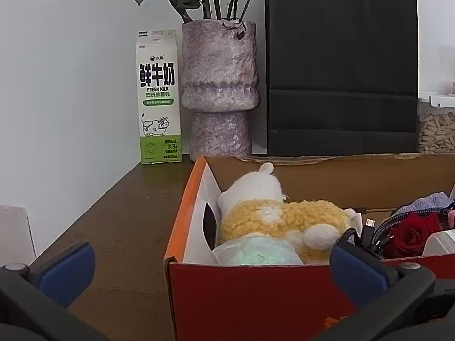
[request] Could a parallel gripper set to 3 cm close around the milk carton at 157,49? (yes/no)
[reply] No
